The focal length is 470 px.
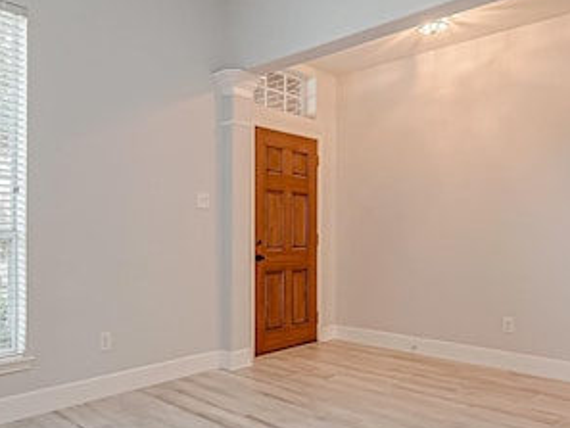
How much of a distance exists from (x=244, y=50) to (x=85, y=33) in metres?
1.25

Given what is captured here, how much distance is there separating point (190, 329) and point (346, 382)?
125cm

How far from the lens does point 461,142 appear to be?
444 cm

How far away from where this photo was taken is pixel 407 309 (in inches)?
184

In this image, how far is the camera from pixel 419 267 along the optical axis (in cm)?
462

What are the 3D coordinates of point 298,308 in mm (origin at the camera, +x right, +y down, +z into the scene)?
(101, 946, 4699)

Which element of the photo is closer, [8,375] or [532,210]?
[8,375]

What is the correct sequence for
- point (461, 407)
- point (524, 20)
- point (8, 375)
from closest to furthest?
point (8, 375) < point (461, 407) < point (524, 20)

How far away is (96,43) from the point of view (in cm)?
311

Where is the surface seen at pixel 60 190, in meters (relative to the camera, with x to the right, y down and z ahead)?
(-1.44, -0.14, 2.86)

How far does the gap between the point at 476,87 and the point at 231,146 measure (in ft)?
7.31

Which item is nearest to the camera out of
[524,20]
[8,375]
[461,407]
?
[8,375]

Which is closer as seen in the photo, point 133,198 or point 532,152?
point 133,198

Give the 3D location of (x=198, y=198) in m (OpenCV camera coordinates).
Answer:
(-0.72, -0.12, 3.75)

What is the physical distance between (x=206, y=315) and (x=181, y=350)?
347 millimetres

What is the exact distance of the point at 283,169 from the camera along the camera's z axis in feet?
15.0

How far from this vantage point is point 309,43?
3328mm

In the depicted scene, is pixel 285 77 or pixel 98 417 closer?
pixel 98 417

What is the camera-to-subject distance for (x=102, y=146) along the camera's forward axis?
3102 millimetres

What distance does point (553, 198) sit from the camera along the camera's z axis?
3976mm

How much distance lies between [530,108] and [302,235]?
222 cm

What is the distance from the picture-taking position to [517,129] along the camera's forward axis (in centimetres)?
416

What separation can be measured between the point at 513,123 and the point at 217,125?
246 cm
